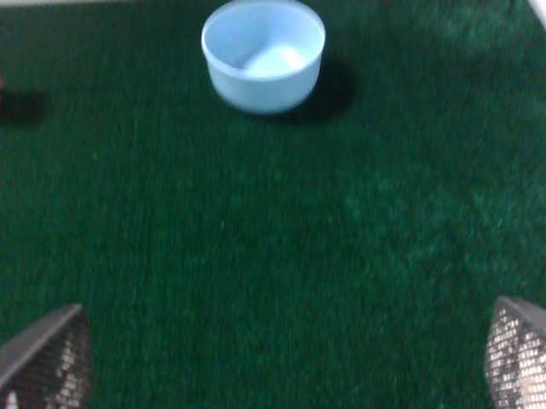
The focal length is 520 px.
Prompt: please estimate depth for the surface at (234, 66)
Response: 21.2 in.

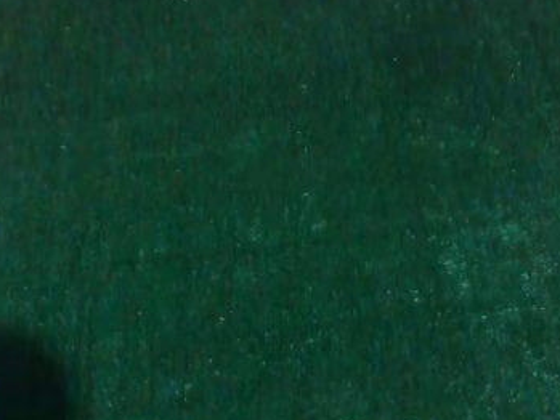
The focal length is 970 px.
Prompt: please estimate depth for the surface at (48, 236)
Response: 19.2 in.

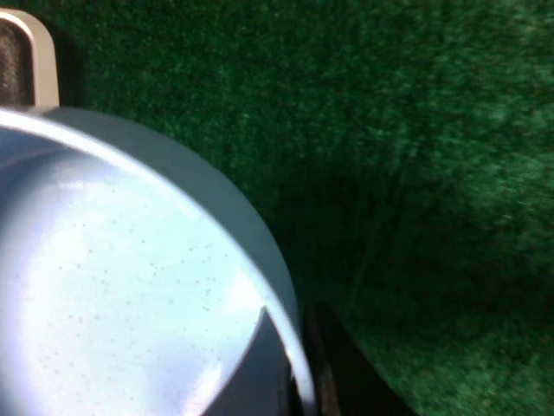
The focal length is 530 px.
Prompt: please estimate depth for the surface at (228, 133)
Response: 10.4 in.

